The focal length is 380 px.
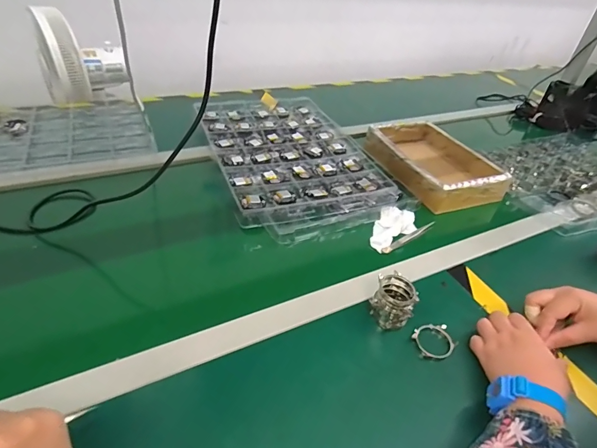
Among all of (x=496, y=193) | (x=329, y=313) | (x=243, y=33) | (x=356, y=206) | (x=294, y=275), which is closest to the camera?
(x=329, y=313)

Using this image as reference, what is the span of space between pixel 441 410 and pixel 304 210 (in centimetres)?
35.7

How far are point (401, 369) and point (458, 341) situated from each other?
88 mm

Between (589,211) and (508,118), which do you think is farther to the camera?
(508,118)

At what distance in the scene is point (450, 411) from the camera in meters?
0.41

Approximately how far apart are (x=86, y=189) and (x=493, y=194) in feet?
2.50

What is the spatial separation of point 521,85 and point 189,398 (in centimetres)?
168.9

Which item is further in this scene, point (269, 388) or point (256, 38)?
point (256, 38)

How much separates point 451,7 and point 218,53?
1.40 meters

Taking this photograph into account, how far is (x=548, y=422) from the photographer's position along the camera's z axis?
340 mm

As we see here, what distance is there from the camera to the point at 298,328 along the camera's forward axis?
468 mm

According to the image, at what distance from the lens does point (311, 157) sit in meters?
0.78

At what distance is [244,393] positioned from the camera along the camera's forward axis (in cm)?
40.5

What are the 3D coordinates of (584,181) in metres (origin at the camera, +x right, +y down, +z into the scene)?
(0.639, -0.096, 0.825)

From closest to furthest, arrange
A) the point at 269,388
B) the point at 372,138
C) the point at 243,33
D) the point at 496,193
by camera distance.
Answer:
the point at 269,388
the point at 496,193
the point at 372,138
the point at 243,33

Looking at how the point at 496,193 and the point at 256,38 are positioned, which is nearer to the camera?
the point at 496,193

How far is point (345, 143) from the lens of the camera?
83.9 centimetres

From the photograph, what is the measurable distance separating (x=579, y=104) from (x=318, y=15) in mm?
1372

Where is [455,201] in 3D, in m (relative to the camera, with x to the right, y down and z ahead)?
(0.298, -0.043, 0.709)

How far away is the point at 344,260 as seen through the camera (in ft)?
3.63

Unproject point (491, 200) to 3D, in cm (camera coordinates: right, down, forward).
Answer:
(39.2, -4.9, 75.3)

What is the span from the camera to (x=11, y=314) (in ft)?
2.20

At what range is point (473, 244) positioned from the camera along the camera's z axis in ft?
2.09
